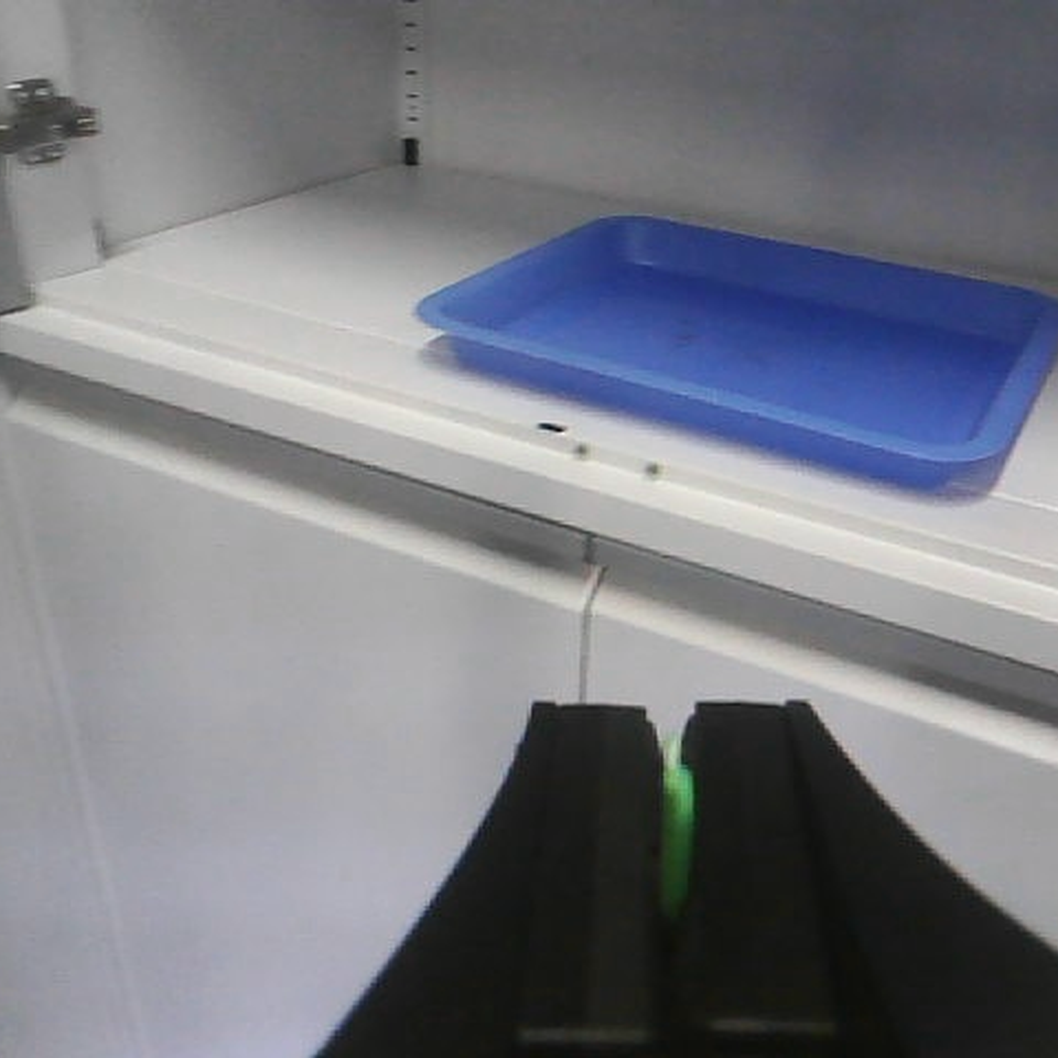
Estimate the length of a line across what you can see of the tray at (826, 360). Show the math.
Actual span ≈ 32.2 cm
Endpoints: (447, 288), (1032, 400)
Span in the image = sqrt((1032 - 447)^2 + (400 - 288)^2) = 596 px
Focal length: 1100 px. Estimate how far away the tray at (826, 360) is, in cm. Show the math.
Distance from the camera = focal length * actual span / span in the image = 1100 * 32.2 / 596 = 59.4 cm
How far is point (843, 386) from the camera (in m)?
0.595
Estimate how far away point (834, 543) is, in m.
0.474
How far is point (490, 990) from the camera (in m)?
0.072
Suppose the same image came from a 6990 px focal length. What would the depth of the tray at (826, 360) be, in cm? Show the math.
Distance from the camera = focal length * actual span / span in the image = 6990 * 32.2 / 596 = 377.6 cm
